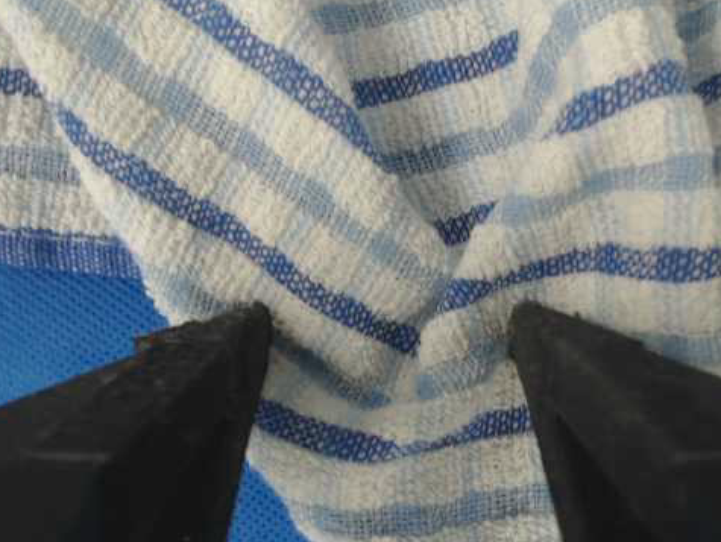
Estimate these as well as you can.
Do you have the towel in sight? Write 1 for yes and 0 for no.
1
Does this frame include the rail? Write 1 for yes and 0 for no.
0
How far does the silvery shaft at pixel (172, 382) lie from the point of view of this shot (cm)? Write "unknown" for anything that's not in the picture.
unknown
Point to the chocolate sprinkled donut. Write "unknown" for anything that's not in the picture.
unknown
